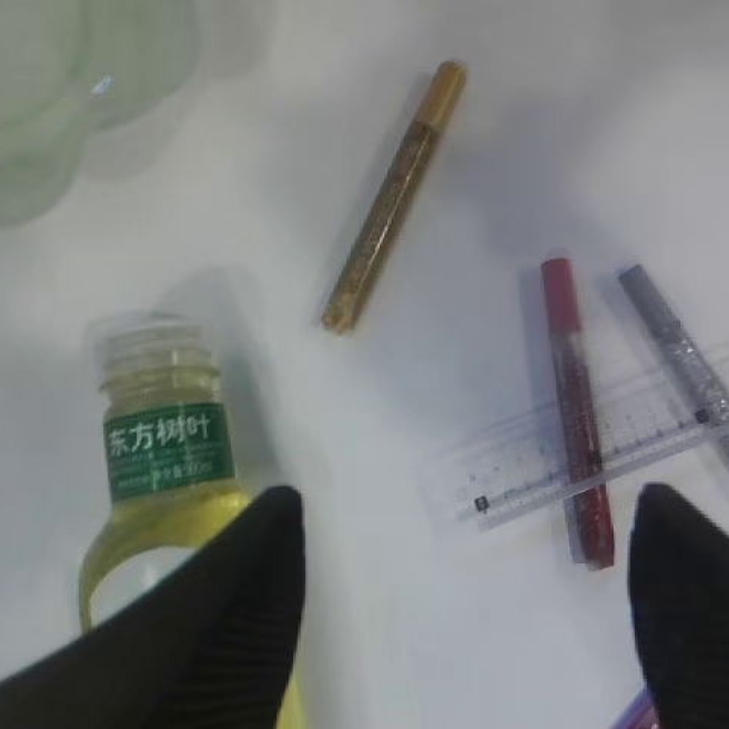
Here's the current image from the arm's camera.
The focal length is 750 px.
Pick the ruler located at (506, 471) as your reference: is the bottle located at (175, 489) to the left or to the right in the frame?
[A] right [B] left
B
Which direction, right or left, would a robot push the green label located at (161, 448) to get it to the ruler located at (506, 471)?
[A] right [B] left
A
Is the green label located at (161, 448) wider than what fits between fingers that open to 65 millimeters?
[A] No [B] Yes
A
